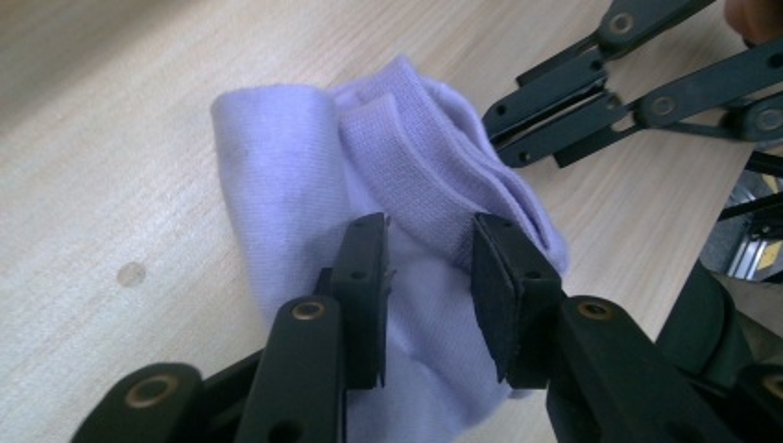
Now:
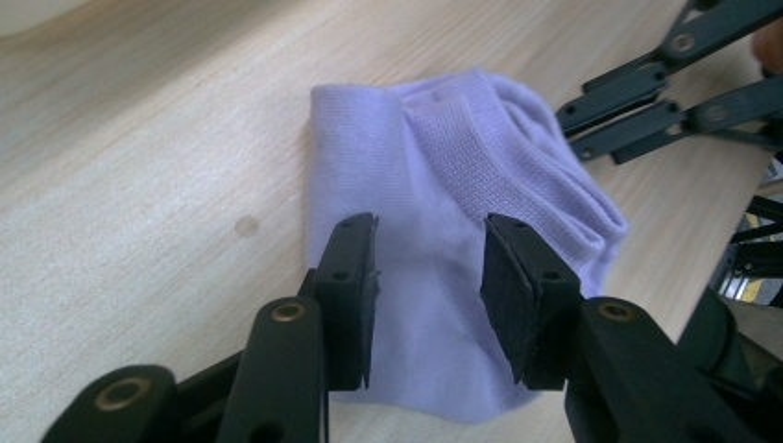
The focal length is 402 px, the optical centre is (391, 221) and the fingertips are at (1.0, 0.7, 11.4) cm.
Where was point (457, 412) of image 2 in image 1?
out of view
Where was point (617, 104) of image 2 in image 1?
[553, 100]
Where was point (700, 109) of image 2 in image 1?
[645, 102]
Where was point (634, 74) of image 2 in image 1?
[571, 63]
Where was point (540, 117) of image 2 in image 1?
[465, 121]
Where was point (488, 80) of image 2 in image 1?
[413, 73]
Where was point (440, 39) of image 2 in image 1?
[355, 37]
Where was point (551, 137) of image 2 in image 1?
[477, 144]
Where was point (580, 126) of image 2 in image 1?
[512, 128]
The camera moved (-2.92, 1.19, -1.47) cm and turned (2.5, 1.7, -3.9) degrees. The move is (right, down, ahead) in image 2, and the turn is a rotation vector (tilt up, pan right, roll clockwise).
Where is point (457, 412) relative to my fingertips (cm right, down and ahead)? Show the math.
Match in image 1: out of view, so can't triangulate
Estimated depth ~ 10.5 cm
Right of the camera = (x - centre x) * depth / focal length = (457 - 391) * 10.5 / 402 = 1.7 cm
Down from the camera = (y - centre y) * depth / focal length = (412 - 221) * 10.5 / 402 = 5.0 cm
From the fingertips = (right, down, depth) - fingertips = (1.7, 5.0, 10.5) - (1.0, 0.7, 11.4) = (0.7, 4.3, -0.9) cm
Between the fingers? no
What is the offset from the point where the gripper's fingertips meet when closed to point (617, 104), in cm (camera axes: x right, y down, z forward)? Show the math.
Match in image 1: (553, 100)
Lens distortion: small
Corrected for the turn = (553, 100) rotated by (-2.5, -1.7, 3.9) degrees = (545, 131)
Shift in x = 545 - 617 = -72 px
Pixels from centre = 545 - 391 = 154 px
Depth = (focal length * move right - pixels from centre * move ahead) / shift = (402 * (-2.92) - 154 * (-1.47)) / (-72) = (-1173.84 - (-226.38)) / (-72) = -947.46 / (-72) = 13.2 cm
Right of the camera = (x - centre x) * depth / focal length = (617 - 391) * 13.2 / 402 = 7.4 cm
Down from the camera = (y - centre y) * depth / focal length = (104 - 221) * 13.2 / 402 = -3.8 cm
From the fingertips = (right, down, depth) - fingertips = (7.4, -3.8, 13.2) - (1.0, 0.7, 11.4) = (6.4, -4.5, 1.8) cm
Between the fingers? no
